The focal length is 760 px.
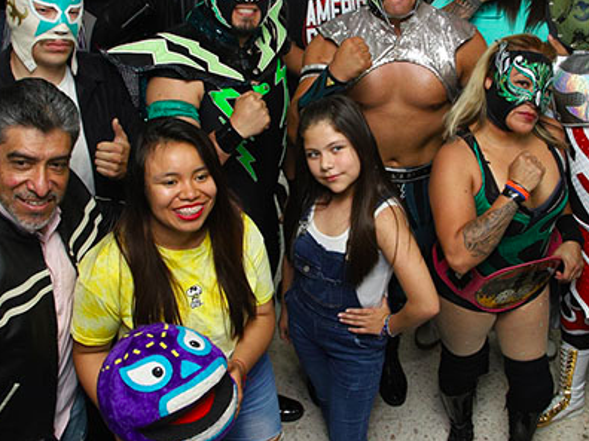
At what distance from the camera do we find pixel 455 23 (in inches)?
109

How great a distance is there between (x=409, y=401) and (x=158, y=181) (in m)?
1.72

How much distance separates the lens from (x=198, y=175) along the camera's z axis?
1.98 metres

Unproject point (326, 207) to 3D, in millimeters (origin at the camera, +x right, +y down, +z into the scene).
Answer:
(99, -41, 2303)

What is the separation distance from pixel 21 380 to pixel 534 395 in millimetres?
1715

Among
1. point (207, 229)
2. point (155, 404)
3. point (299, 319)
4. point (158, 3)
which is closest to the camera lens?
point (155, 404)

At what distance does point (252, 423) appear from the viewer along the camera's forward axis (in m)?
2.31

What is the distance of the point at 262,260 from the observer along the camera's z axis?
2201 millimetres

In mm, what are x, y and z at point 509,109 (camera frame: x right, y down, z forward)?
(664, -345, 2289)

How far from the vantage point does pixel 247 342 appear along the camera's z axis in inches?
86.4

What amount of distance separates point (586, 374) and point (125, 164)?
7.17ft

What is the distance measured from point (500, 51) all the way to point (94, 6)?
2384 millimetres

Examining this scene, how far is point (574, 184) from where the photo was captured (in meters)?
2.57

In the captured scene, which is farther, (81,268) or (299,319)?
(299,319)

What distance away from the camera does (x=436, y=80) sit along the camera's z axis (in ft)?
8.93

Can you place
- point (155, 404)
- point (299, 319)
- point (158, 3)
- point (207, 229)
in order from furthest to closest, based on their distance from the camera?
point (158, 3)
point (299, 319)
point (207, 229)
point (155, 404)

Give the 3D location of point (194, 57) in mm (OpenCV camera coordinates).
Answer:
(-330, -543, 2521)

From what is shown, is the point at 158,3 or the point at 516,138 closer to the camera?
the point at 516,138

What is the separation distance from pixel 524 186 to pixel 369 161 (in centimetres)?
46

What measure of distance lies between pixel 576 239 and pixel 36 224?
1786 mm

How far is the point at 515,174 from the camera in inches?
86.7

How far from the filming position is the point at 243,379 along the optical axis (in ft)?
7.07
